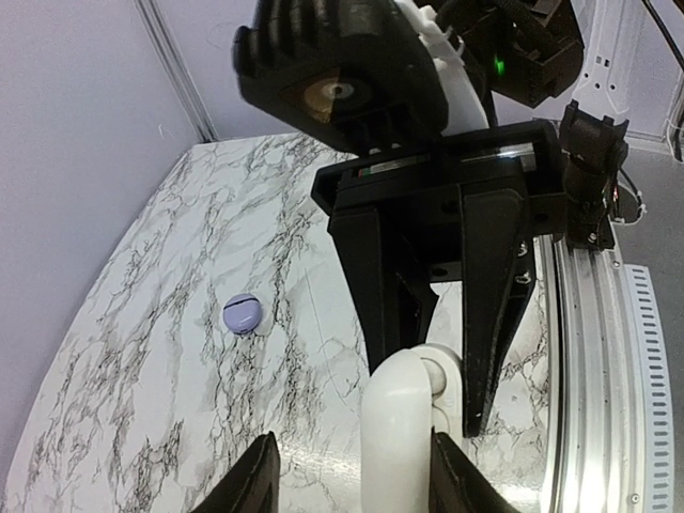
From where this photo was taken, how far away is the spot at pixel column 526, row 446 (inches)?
Approximately 10.8 inches.
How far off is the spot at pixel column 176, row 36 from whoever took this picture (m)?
Roughly 0.608 meters from the viewpoint.
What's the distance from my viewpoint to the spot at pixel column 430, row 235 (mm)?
Estimated at 140 millimeters.
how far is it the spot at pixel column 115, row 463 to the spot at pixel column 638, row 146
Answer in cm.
It's about 94.1 centimeters.
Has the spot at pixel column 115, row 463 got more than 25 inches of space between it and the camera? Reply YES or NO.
NO
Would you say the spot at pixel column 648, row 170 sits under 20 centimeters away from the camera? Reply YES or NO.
NO
